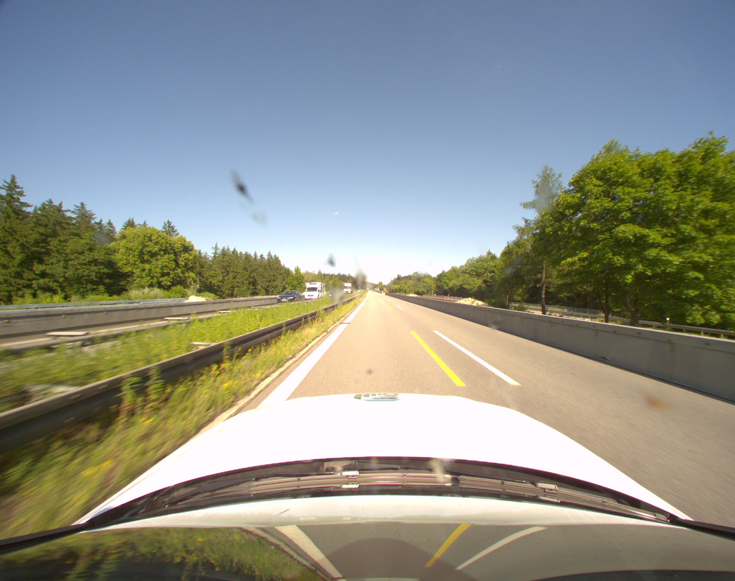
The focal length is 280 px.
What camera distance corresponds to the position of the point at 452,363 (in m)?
5.67

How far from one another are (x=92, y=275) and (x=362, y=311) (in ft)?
184

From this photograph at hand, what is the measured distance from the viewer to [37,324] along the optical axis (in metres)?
9.16

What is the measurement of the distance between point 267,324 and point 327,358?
179cm

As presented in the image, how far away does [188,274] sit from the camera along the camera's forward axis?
62.9m

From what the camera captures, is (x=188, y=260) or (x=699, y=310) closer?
(x=699, y=310)

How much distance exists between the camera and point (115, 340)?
12.0ft

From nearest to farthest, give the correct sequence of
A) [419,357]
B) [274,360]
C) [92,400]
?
[92,400], [274,360], [419,357]

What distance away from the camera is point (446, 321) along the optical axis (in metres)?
13.1

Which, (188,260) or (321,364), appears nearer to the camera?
(321,364)

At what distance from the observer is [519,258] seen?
2324 cm

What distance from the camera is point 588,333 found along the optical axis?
6138 mm

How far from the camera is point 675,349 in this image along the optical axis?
436 centimetres

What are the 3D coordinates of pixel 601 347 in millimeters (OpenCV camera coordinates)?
(4803, 1211, 5766)

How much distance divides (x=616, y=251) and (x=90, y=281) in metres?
73.4

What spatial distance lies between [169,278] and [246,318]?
6497 centimetres

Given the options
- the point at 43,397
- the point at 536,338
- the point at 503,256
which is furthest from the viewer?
the point at 503,256

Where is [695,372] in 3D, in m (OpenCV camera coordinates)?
(4.79, 1.22, 4.08)

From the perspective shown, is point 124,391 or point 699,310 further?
point 699,310

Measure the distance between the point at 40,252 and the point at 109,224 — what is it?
94.8 ft

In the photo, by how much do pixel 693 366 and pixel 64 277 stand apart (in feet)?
248

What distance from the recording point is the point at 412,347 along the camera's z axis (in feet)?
24.0

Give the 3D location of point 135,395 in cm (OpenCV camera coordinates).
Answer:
(-250, 111, 291)
